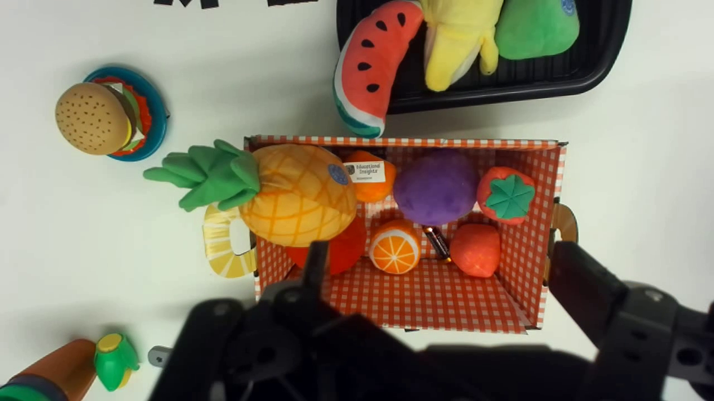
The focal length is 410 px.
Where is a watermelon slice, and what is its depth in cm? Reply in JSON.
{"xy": [375, 48], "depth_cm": 33.4}
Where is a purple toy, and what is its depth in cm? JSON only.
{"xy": [437, 181], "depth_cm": 37.3}
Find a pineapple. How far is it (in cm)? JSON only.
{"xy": [286, 184], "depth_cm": 30.1}
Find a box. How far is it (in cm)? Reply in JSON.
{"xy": [437, 298], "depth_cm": 41.6}
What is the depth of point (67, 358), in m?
0.501
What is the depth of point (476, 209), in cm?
44.6
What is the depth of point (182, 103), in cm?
43.8
